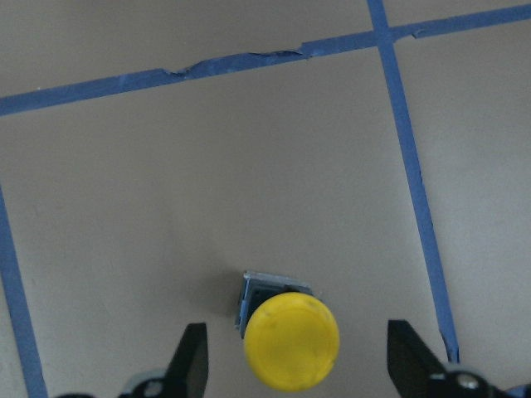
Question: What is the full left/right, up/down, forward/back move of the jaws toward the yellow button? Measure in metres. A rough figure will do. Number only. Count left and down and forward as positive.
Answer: 0.00, -0.01, -0.01

